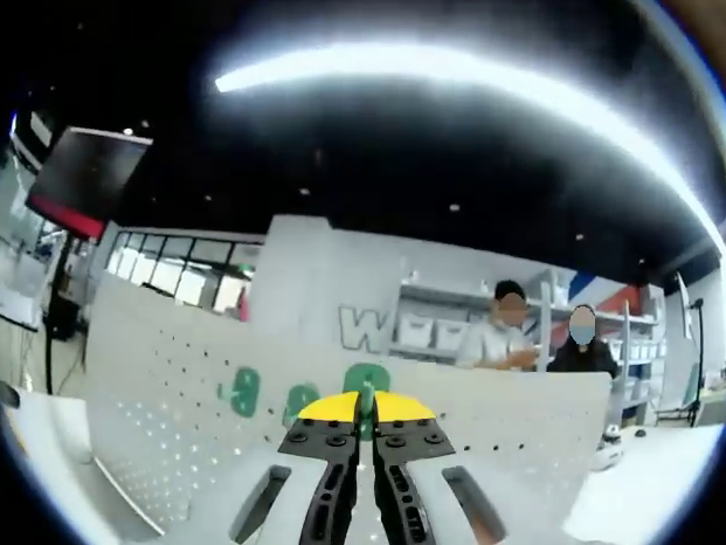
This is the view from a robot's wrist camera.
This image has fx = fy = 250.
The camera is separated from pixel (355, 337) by 2.59 m.
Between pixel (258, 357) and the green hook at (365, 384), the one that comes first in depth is the green hook at (365, 384).
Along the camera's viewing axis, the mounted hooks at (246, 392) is 0.17 m out.
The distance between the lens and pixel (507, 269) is 2.65 m.
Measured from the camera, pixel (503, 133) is 1.48 m away.
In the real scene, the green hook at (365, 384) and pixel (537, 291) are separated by 2.92 m, point to point.
